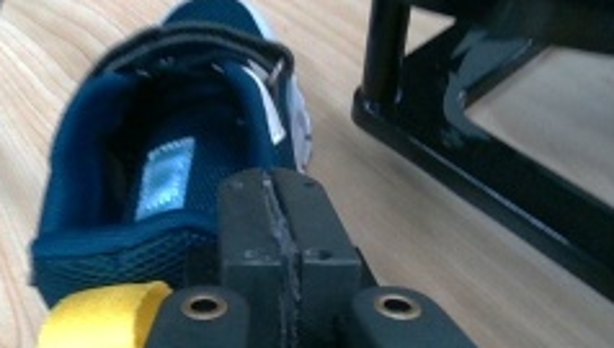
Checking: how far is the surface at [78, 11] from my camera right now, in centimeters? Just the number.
34.7
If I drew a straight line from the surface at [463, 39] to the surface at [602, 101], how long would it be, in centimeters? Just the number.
6.9
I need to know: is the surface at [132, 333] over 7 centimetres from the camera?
yes
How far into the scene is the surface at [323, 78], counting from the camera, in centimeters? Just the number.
30.1
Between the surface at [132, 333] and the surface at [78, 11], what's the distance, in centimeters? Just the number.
31.4
